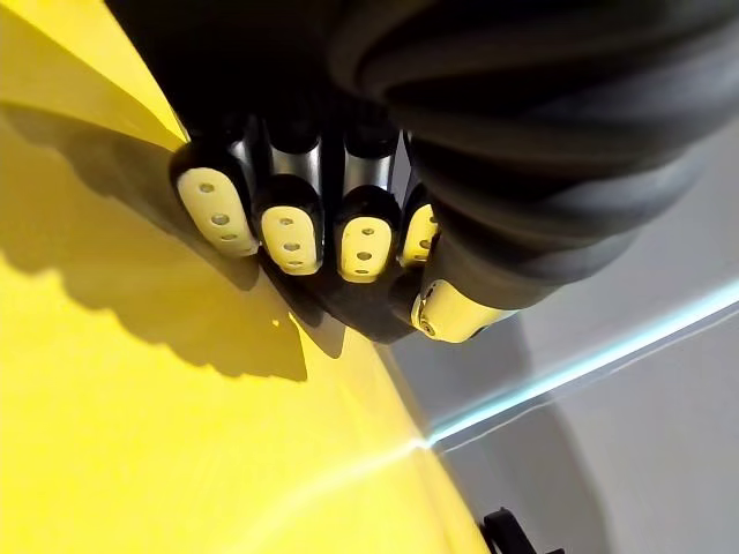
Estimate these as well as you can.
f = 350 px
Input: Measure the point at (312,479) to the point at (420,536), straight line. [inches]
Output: Roughly 3.5 in.
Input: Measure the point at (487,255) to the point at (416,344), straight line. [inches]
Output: Roughly 29.7 in.
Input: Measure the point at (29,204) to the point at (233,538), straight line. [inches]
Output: Roughly 2.6 in.
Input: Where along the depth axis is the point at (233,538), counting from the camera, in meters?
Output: Roughly 0.050 m from the viewpoint.
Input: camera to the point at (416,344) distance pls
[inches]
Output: Maybe 32.0 in.
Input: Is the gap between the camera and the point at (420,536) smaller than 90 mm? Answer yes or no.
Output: no
